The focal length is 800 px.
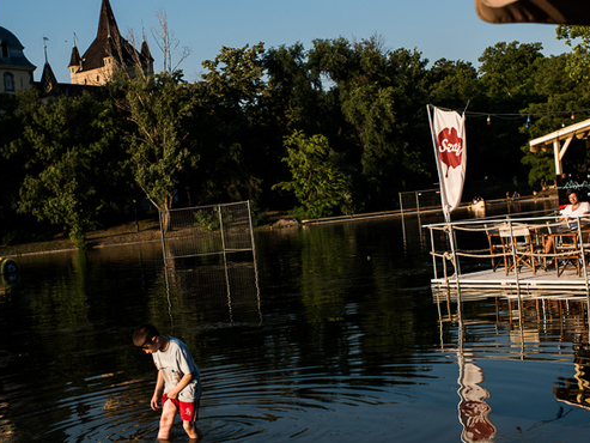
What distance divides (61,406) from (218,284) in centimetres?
1286

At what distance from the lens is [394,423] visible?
7807 millimetres

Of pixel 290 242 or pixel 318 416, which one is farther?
pixel 290 242

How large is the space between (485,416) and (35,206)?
54201 millimetres

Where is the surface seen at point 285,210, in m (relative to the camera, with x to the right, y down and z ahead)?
(-0.82, -0.97, 67.82)

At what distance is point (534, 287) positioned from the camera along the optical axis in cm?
1520

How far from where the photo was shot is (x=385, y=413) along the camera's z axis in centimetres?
816

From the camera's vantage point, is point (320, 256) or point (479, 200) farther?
point (479, 200)

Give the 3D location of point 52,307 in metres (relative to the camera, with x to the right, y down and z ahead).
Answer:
(-6.22, 2.19, 20.26)

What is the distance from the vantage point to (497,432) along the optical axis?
280 inches

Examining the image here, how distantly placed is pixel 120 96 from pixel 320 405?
2326 inches

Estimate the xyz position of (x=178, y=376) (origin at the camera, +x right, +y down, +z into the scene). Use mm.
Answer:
(-1085, 1448, 7430)

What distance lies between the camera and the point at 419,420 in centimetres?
779

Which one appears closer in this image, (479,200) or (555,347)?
(555,347)

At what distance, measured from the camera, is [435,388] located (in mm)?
8883

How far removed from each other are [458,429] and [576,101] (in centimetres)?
6446

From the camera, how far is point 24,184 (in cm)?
5772

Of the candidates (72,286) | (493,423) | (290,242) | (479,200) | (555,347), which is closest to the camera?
(493,423)

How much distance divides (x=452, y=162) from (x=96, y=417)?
8614mm

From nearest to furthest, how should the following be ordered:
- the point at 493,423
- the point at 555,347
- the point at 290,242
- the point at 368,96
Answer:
the point at 493,423 < the point at 555,347 < the point at 290,242 < the point at 368,96

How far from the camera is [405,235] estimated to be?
35933 millimetres

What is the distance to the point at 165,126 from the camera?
58.7 metres

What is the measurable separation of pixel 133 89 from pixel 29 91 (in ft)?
29.3
